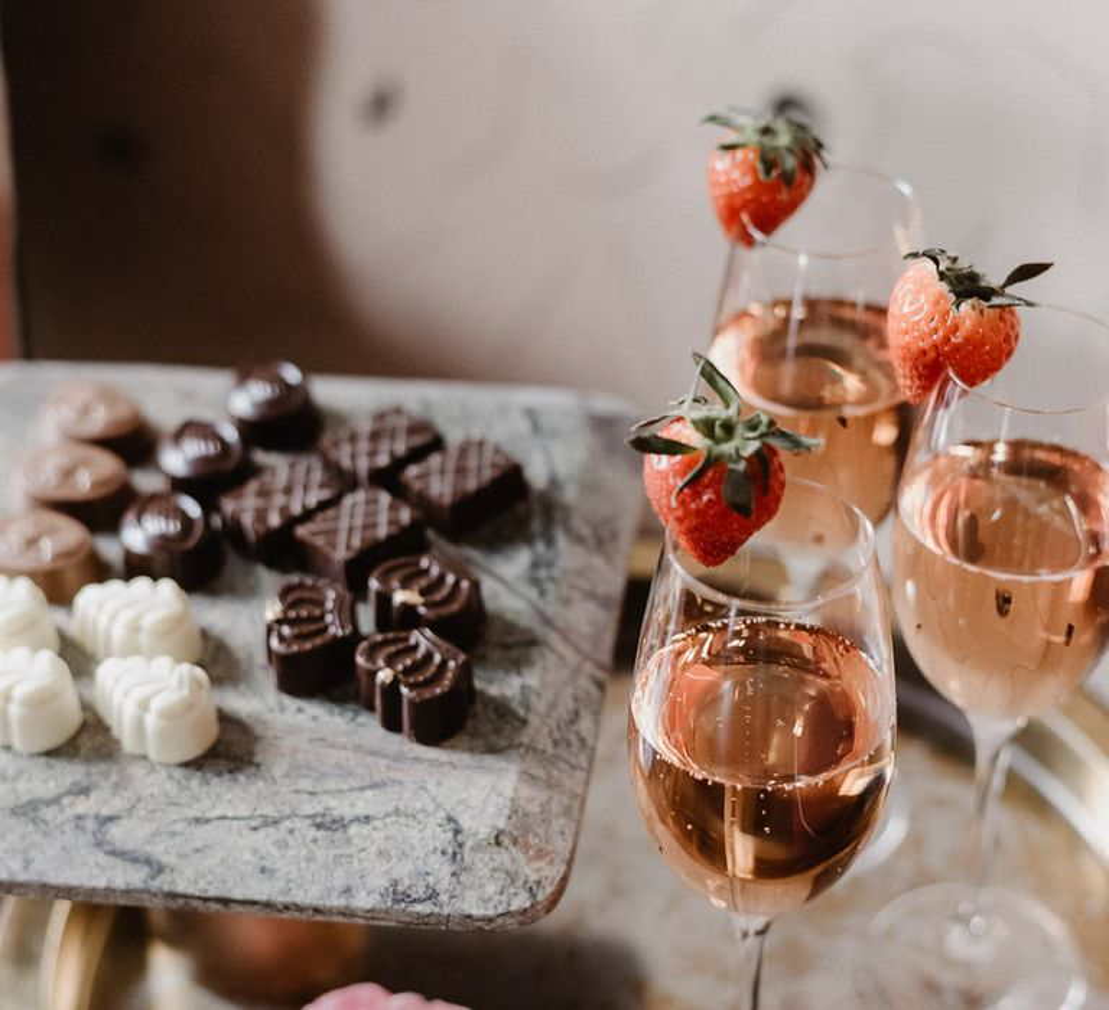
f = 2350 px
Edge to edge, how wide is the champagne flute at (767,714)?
60 mm
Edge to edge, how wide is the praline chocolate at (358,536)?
26 mm
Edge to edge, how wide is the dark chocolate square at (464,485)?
25 mm
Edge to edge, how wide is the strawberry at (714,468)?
39 mm
